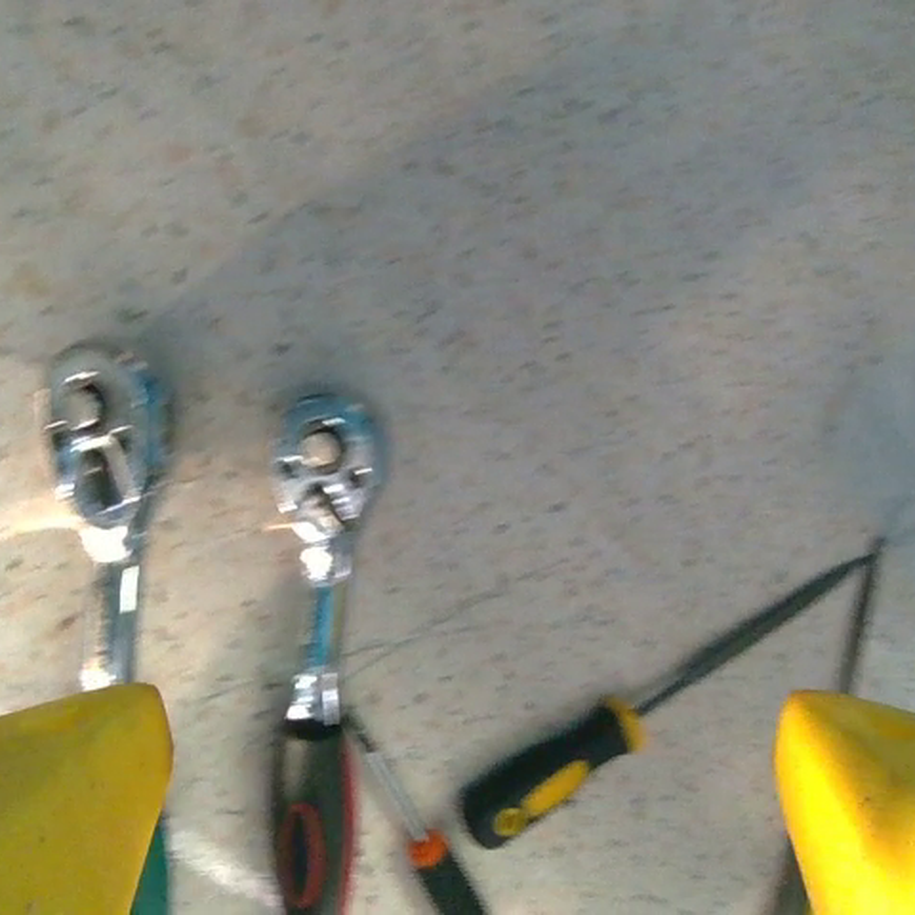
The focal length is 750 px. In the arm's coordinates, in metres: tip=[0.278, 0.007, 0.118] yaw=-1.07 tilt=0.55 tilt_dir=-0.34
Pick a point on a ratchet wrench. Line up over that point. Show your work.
Ratchet wrench: pixel (323, 467)
Going straight down, the gripper lands at: (305, 555)
Gap right in the image ≈ 0.003 m
Gap up in the image ≈ 0.022 m
Image right, in the arm's axes = (cos(yaw), sin(yaw)) = (cos(-1.07), sin(-1.07)) = (0.480, -0.877)
Image up, in the arm's axes = (-sin(yaw), cos(yaw)) = (0.877, 0.480)
Move = gap right × image right + gap up × image up = 0.003 × (0.480, -0.877) + 0.022 × (0.877, 0.480) = (0.021, 0.008) m
New position = tip + move = (0.278, 0.007) + (0.021, 0.008) = (0.299, 0.015) m
Length of the move = √(0.021² + 0.008²) = 0.022 m
Lined up to begin with (within 0.02 m)? 0.022 ≥ 0.02, so no
